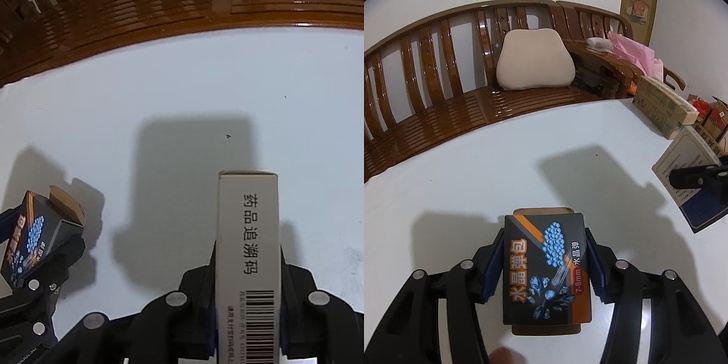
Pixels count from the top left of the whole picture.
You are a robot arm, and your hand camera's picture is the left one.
The spot at column 326, row 205 has a depth from the camera of 17 centimeters.
Measured point to point, the spot at column 326, row 205 and the white box @ column 247, row 273 are 12 centimeters apart.
Straight-line distance, the spot at column 251, row 359 to the spot at column 225, row 125: 18 centimeters.
Looking at the spot at column 225, row 125 and the spot at column 288, row 299, what sits nearer the lens is the spot at column 288, row 299.
Relative to the white box @ column 247, row 273, the spot at column 173, row 26 is further back by 55 centimeters.
